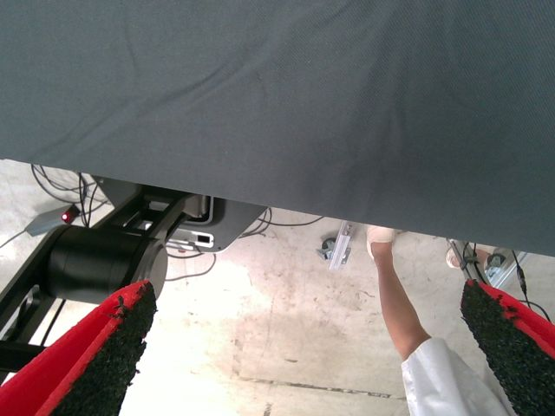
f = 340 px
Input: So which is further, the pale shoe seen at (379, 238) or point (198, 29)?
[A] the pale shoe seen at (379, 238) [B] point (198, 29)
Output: A
